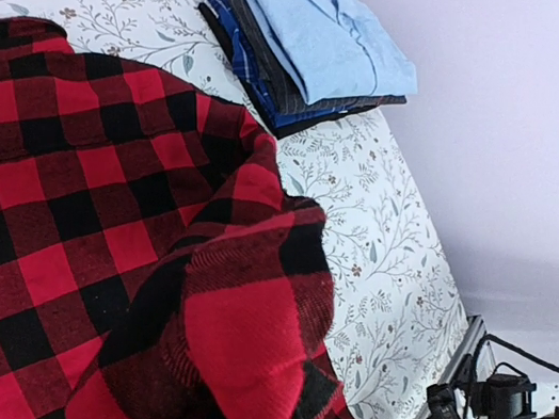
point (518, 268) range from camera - 60.2 centimetres
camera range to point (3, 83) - 23.8 centimetres
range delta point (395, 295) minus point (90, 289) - 25.1 centimetres
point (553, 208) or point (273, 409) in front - point (273, 409)
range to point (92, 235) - 27.1 centimetres
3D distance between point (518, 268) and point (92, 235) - 71.2 centimetres
